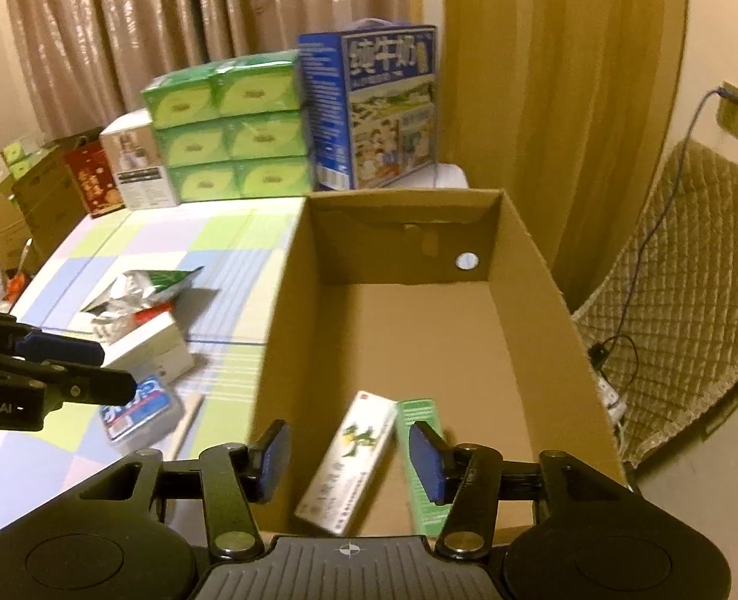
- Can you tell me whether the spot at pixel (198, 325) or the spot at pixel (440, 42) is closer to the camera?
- The spot at pixel (198, 325).
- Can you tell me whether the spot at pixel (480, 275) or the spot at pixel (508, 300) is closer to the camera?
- The spot at pixel (508, 300).
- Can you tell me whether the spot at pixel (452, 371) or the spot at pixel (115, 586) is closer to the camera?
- The spot at pixel (115, 586).
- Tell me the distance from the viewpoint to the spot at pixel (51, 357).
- Roughly 171 mm.
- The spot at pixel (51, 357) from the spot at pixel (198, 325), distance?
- Roughly 283 mm.
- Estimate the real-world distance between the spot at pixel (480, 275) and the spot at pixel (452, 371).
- Roughly 145 mm.
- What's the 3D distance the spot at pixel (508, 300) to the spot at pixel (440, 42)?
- Roughly 492 mm.
